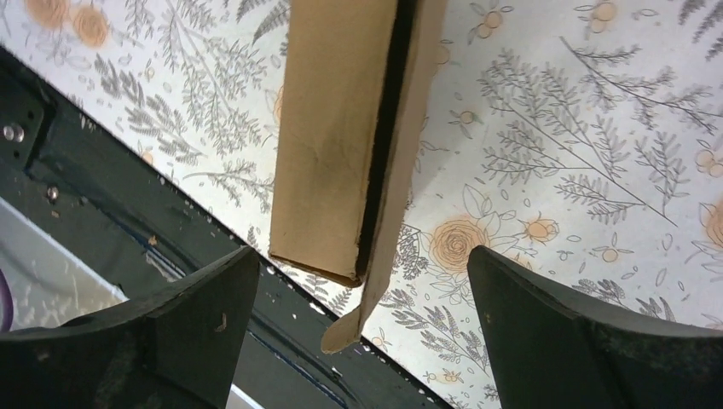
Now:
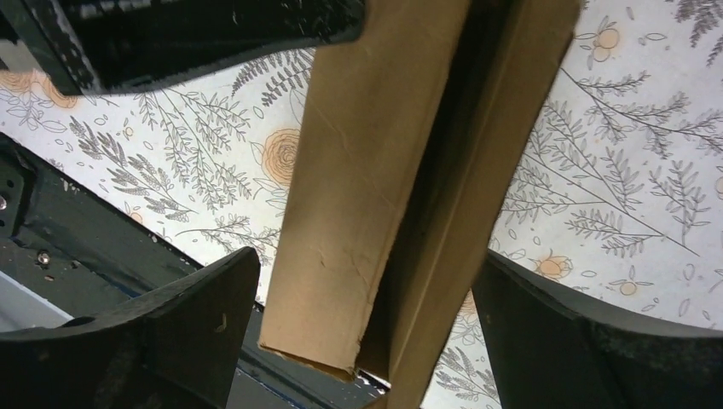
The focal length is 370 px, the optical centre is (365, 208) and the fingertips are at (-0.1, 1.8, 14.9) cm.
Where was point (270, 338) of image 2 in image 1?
[278, 246]
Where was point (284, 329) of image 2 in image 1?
[289, 235]
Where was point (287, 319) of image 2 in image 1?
[290, 224]
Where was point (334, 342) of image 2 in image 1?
[334, 247]
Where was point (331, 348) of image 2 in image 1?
[331, 253]
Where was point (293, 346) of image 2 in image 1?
[299, 253]
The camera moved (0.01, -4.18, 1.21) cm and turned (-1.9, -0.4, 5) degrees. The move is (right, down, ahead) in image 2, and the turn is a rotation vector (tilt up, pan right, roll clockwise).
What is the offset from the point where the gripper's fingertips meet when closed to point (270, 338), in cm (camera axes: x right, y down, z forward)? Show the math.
Same point in image 1: (278, 246)
Lens distortion: small
With the camera's turn undone = (278, 246) rotated by (1.9, 0.4, -5) degrees = (284, 241)
Shift in y = 241 - 338 = -97 px
Pixels from centre = 241 - 208 = 33 px
Depth = (focal length · move down - pixels from centre · move ahead) / shift = (370 · (-4.18) - 33 · 1.21) / (-97) = (-1546.6 - 39.93) / (-97) = -1586.53 / (-97) = 16.4 cm
Right of the camera = (x - centre x) · depth / focal length = (270 - 365) · 16.4 / 370 = -4.2 cm
Down from the camera = (y - centre y) · depth / focal length = (338 - 208) · 16.4 / 370 = 5.8 cm
From the fingertips = (right, down, depth) - fingertips = (-4.2, 5.8, 16.4) - (-0.1, 1.8, 14.9) = (-4.1, 4.0, 1.5) cm
Between the fingers? no
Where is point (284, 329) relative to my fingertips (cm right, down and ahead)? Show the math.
Same point in image 1: (289, 235)
Lens distortion: small
With the camera's turn undone = (289, 235) rotated by (1.9, 0.4, -5) degrees = (294, 229)
Shift in y = 229 - 329 = -100 px
Pixels from centre = 229 - 208 = 21 px
Depth = (focal length · move down - pixels from centre · move ahead) / shift = (370 · (-4.18) - 21 · 1.21) / (-100) = (-1546.6 - 25.41) / (-100) = -1572.01 / (-100) = 15.7 cm
Right of the camera = (x - centre x) · depth / focal length = (284 - 365) · 15.7 / 370 = -3.4 cm
Down from the camera = (y - centre y) · depth / focal length = (329 - 208) · 15.7 / 370 = 5.1 cm
From the fingertips = (right, down, depth) - fingertips = (-3.4, 5.1, 15.7) - (-0.1, 1.8, 14.9) = (-3.3, 3.3, 0.8) cm
Between the fingers? no
